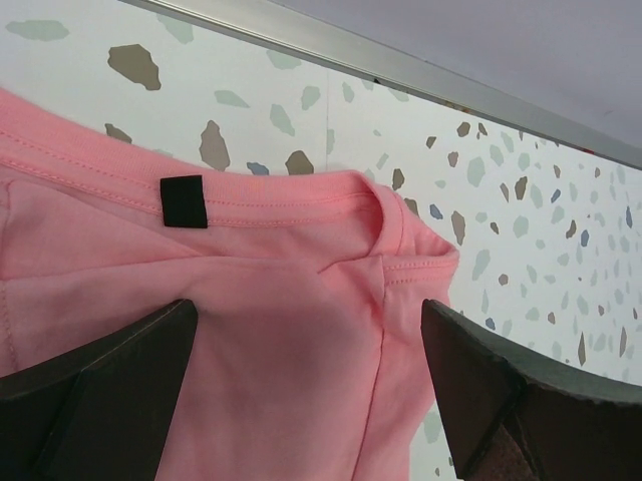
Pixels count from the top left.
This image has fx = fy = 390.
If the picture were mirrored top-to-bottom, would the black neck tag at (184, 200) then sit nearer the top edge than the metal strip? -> yes
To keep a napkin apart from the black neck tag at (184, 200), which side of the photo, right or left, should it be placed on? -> right
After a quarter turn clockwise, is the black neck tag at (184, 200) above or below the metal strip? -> above
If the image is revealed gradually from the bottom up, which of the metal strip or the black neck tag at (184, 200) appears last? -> the metal strip
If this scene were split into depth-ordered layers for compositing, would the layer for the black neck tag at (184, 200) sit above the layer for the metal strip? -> yes
